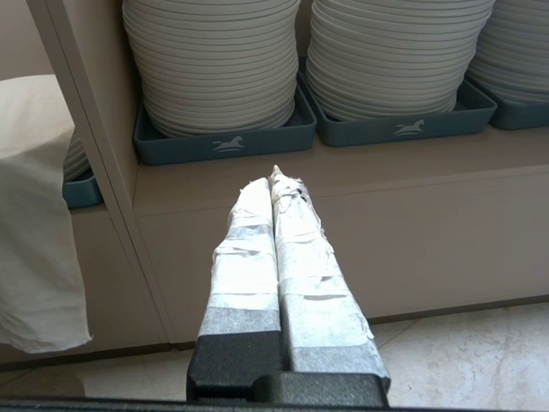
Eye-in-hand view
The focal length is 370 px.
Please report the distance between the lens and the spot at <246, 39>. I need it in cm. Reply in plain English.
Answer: The spot at <246, 39> has a depth from the camera of 45.0 cm.
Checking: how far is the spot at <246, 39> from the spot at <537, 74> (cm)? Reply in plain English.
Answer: From the spot at <246, 39> to the spot at <537, 74> it is 43.6 cm.
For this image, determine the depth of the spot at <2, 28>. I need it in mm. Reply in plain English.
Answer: Along the camera's viewing axis, the spot at <2, 28> is 590 mm out.
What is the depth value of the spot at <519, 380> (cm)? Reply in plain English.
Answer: The camera sees the spot at <519, 380> at a depth of 72.0 cm.
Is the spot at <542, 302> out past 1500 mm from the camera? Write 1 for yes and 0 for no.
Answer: 0
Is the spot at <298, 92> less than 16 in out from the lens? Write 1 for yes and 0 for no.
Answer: 0
